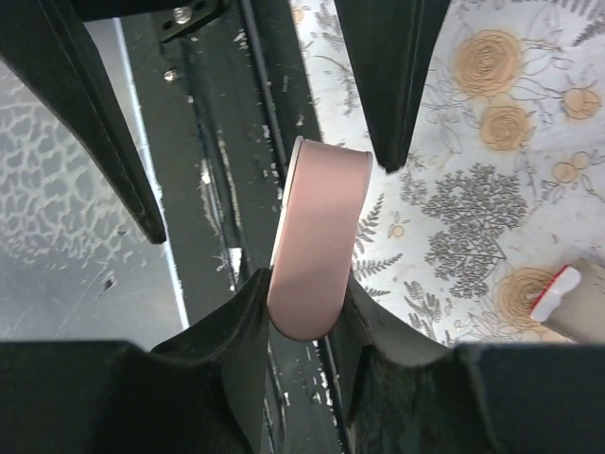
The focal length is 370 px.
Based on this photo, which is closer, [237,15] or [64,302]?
[237,15]

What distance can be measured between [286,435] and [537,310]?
212 mm

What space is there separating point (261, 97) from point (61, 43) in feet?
0.722

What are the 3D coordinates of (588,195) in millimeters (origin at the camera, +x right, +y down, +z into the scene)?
(161, -21, 209)

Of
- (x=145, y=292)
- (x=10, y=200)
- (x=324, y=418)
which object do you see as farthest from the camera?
(x=10, y=200)

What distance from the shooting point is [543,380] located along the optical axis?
3.1 centimetres

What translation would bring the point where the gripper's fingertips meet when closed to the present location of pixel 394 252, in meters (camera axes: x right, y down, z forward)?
(0.062, -0.004, 0.107)

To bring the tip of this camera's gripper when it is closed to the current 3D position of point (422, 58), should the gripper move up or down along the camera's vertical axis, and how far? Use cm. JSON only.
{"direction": "up", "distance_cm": 7.1}

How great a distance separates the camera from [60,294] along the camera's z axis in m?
0.406

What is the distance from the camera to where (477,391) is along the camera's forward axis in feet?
0.100

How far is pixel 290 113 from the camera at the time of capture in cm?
28.1

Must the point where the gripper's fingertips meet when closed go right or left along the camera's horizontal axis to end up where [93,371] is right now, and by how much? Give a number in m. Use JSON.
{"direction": "left", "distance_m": 0.018}

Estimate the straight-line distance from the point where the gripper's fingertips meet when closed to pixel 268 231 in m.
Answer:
0.149

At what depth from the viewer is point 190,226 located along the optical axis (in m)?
0.322

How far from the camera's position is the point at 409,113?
123 millimetres

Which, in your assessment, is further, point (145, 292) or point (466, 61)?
point (145, 292)

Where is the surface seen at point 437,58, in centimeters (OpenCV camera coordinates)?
(8.4, -11.1, 23.6)

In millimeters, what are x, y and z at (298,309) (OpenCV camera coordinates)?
(-2, 23, 107)

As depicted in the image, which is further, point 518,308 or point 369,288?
point 369,288

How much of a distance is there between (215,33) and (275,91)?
0.075 m

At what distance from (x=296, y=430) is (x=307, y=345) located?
0.241 feet

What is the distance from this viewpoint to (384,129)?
0.434 ft

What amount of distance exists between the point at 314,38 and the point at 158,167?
0.571 ft

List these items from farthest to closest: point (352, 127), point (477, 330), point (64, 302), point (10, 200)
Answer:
point (10, 200)
point (64, 302)
point (352, 127)
point (477, 330)

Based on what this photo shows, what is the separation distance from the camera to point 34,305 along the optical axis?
427mm

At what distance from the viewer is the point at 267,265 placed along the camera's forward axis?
11.69 inches
